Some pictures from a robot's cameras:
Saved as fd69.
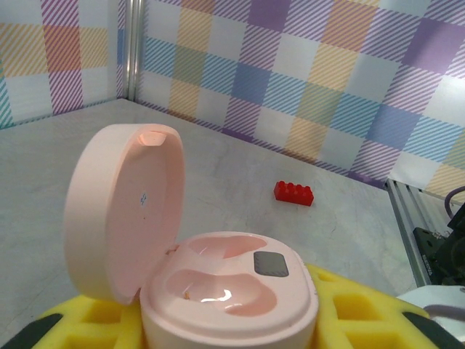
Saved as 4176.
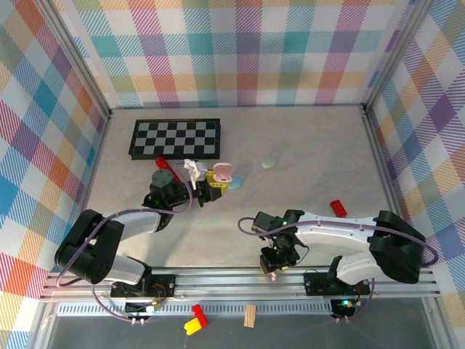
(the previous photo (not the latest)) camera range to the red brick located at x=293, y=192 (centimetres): 49.5
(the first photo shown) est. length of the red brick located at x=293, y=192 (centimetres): 6.9
